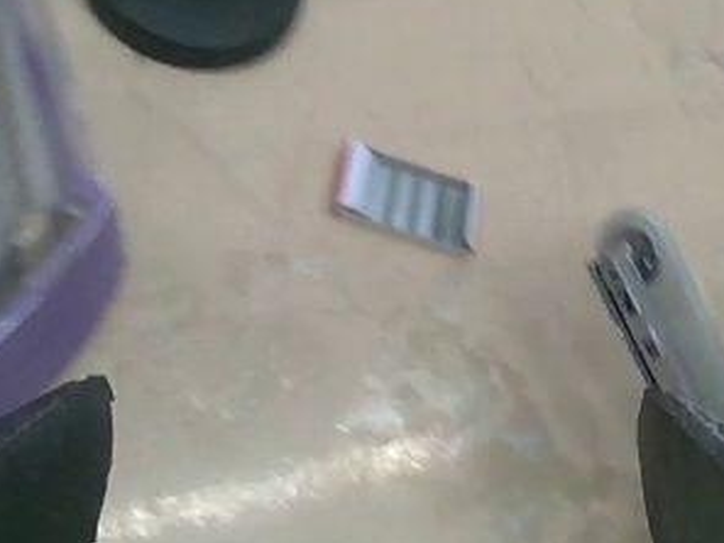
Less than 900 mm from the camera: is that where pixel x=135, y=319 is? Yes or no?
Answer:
yes
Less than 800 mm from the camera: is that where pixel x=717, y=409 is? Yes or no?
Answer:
yes
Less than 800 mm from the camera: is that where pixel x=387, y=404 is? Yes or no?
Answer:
yes
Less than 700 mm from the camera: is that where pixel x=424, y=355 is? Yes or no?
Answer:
yes
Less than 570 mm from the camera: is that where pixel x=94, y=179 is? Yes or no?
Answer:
yes
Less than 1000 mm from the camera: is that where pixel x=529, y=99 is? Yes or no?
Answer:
yes
